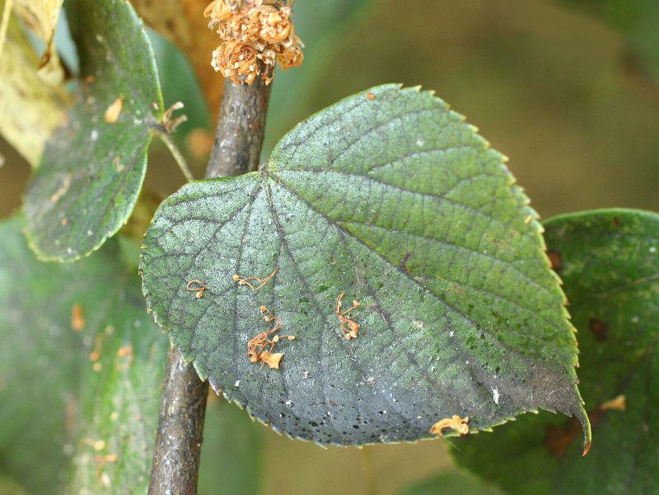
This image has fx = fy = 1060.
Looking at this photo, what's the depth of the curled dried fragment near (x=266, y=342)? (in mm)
180 millimetres
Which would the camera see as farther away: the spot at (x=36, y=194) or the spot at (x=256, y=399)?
The spot at (x=36, y=194)
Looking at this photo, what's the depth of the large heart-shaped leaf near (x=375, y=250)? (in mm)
180 millimetres
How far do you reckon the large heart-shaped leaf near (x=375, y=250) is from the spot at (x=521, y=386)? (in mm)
33 millimetres
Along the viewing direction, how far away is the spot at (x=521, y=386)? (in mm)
176 millimetres
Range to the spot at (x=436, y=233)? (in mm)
180 millimetres
